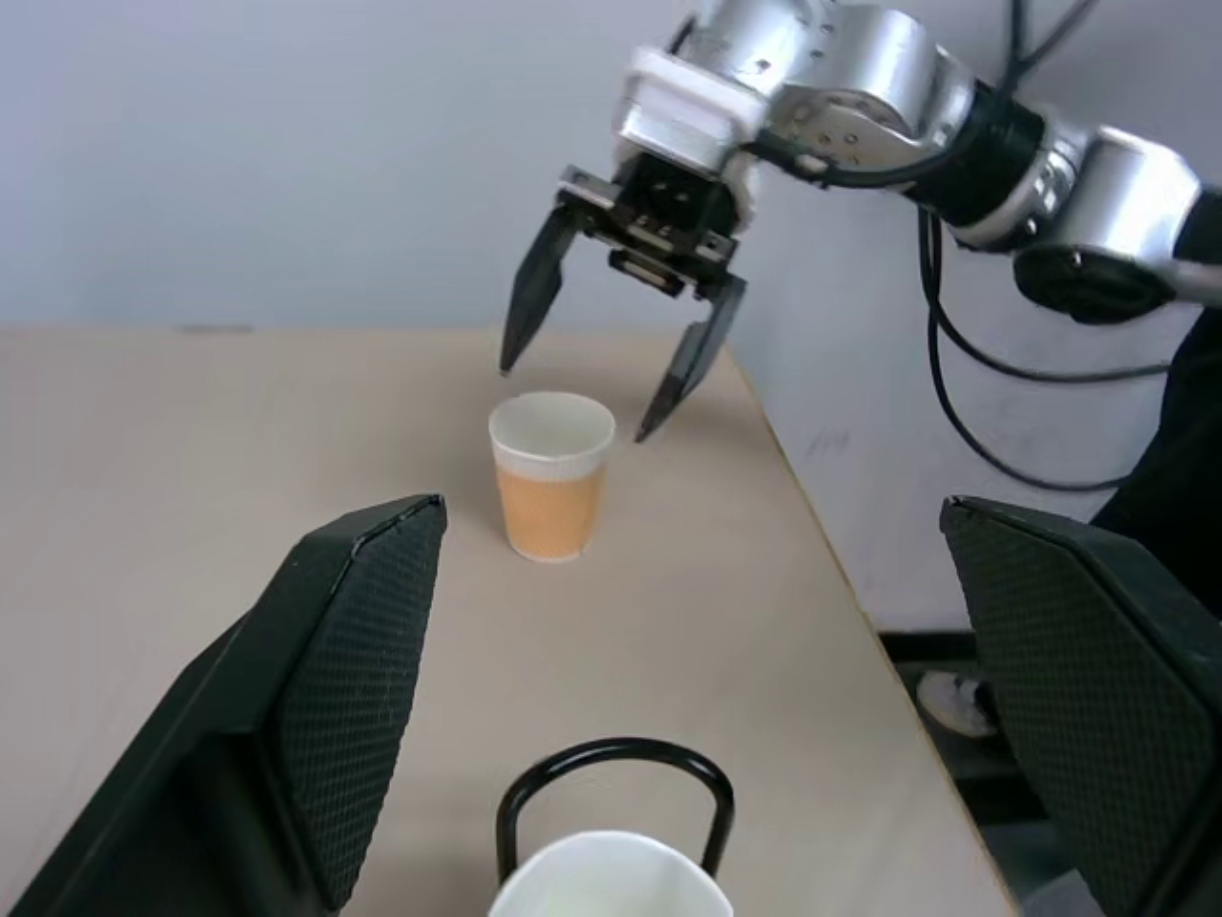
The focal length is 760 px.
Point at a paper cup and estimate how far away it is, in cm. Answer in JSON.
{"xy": [566, 453], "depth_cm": 45.5}
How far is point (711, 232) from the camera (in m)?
0.33
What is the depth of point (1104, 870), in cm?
7.0
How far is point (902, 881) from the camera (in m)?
0.31
